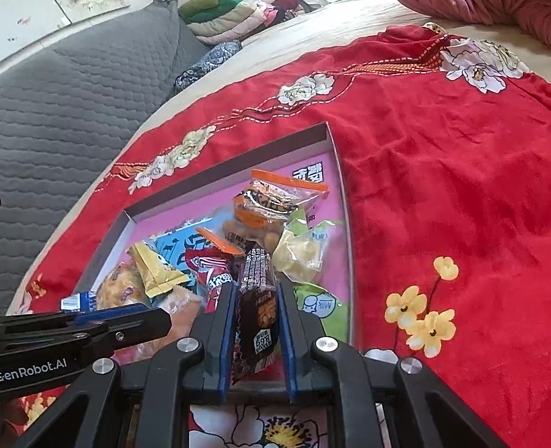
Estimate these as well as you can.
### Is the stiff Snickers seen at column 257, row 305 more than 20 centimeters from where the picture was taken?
Nope

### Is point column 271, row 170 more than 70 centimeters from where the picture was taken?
Nope

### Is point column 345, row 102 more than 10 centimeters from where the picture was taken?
Yep

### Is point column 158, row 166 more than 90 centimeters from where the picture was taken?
Nope

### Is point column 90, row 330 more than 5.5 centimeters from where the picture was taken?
Yep

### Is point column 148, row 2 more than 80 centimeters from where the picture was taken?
Yep

